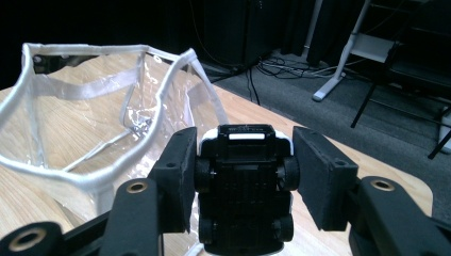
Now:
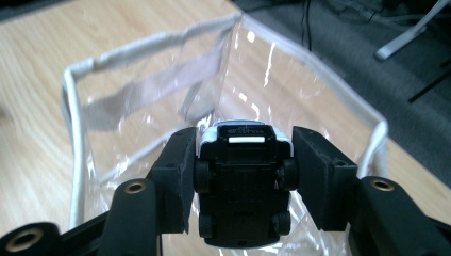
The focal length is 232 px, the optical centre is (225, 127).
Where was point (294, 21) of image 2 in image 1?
[241, 86]
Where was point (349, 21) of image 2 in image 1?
[285, 79]
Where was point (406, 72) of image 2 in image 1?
[342, 105]
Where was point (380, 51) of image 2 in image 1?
[315, 95]
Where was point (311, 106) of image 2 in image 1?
[224, 108]
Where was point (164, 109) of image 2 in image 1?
[111, 126]
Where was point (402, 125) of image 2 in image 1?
[352, 146]
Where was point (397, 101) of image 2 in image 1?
[342, 129]
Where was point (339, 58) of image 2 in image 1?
[285, 105]
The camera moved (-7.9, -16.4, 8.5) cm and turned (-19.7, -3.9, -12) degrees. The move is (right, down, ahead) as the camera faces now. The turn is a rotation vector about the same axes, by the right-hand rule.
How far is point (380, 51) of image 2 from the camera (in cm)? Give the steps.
Match in image 1: (315, 95)
Lens distortion: small
With the camera's turn undone = (315, 95) rotated by (19.7, 3.9, 12) degrees = (359, 29)
Disparity in y = 29 - 51 = -22 px
Pixels from centre = 29 - 127 = -98 px
Depth = (focal length · move down - pixels from centre · move ahead) / disparity = (232 · (-16.4) - (-98) · 8.5) / (-22) = (-3804.8 - (-833)) / (-22) = -2971.8 / (-22) = 135.1 cm
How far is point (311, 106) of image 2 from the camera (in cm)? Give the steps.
Match in image 1: (224, 108)
Lens distortion: small
With the camera's turn undone = (224, 108) rotated by (19.7, 3.9, 12) degrees = (254, 24)
Disparity in y = 24 - 106 = -82 px
Pixels from centre = 24 - 127 = -103 px
Depth = (focal length · move down - pixels from centre · move ahead) / disparity = (232 · (-16.4) - (-103) · 8.5) / (-82) = (-3804.8 - (-875.5)) / (-82) = -2929.3 / (-82) = 35.7 cm
